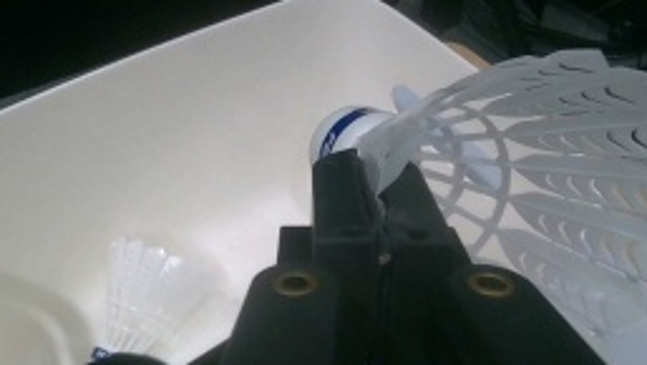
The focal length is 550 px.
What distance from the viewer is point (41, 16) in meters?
1.12

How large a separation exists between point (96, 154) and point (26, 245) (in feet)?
0.21

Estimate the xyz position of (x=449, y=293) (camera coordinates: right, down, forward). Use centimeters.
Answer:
(1.6, 1.4, 7.1)

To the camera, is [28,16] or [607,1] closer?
[28,16]

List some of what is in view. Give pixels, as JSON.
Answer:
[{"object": "white shuttlecock", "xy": [529, 179]}]

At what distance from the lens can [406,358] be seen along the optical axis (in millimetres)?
79

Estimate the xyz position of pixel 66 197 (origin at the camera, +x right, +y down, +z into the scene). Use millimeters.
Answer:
(-133, 8, 280)

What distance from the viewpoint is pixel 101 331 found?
32.3 cm

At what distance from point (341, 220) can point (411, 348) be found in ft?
0.07

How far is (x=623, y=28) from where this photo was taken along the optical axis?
4.832 ft

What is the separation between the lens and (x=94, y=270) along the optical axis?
325mm

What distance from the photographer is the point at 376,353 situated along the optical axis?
8.2cm

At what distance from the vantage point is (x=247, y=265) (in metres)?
0.35

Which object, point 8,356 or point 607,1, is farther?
point 607,1

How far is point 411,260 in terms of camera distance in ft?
0.26

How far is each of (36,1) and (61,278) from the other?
38.89 inches

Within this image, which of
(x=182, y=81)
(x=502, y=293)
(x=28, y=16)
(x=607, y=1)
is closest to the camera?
(x=502, y=293)

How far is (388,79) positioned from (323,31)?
45 mm
